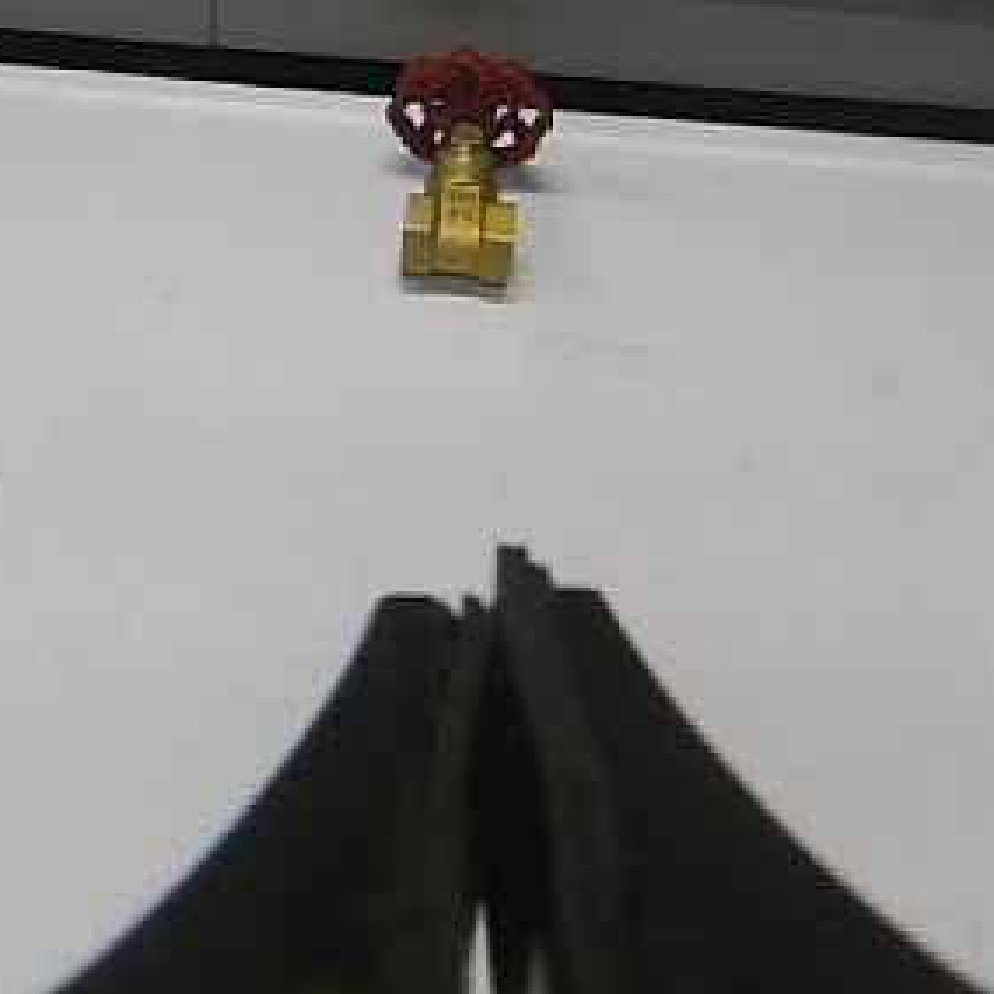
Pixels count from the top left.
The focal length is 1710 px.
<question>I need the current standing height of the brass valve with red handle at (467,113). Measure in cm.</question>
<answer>It's 4.1 centimetres tall.</answer>
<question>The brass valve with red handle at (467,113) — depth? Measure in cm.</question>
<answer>The camera is 54.4 centimetres from the brass valve with red handle at (467,113).</answer>
